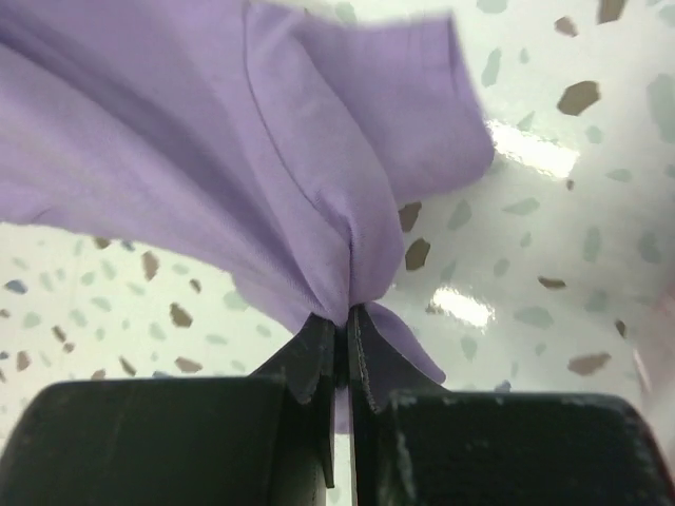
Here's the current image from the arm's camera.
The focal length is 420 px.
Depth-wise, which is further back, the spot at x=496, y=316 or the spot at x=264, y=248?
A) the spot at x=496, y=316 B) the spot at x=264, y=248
A
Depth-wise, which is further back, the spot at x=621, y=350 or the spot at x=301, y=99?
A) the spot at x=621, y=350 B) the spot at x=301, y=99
A
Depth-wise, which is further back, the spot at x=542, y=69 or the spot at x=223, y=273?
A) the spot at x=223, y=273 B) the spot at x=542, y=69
A
